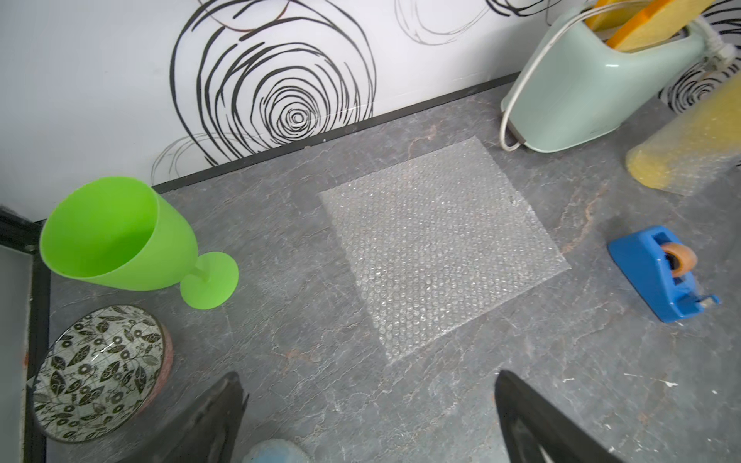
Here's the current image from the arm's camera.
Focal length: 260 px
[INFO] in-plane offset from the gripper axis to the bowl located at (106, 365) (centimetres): 29.6 to the left; 16.9 down
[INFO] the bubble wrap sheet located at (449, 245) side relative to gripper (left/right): right
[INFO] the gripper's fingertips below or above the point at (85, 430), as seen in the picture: above
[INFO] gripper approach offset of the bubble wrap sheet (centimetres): 27.5
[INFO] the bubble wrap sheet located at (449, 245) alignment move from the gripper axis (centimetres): 12.1 to the right; 10.0 down
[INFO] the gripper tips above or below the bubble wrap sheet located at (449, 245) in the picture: below
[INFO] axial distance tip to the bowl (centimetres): 13.7
